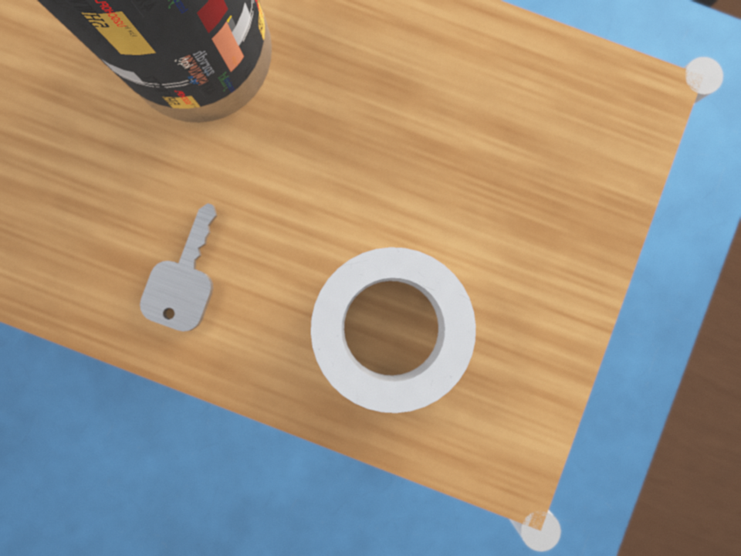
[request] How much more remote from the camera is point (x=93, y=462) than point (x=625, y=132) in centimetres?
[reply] 31.7
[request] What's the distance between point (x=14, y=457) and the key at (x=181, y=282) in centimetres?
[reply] 43.1
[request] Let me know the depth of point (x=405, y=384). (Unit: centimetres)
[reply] 19.0
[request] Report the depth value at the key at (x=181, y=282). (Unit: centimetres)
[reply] 20.7
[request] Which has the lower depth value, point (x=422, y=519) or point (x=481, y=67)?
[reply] point (x=481, y=67)
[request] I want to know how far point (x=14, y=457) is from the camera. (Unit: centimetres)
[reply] 53.1
